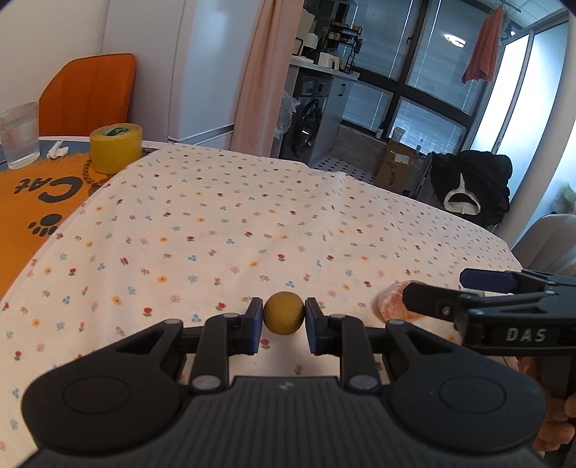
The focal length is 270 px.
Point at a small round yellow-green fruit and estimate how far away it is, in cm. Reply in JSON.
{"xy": [283, 313], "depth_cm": 13.8}
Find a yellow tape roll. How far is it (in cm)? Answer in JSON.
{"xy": [114, 147], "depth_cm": 28.2}
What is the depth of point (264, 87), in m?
0.968
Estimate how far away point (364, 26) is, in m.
1.981
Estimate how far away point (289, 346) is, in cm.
17.7
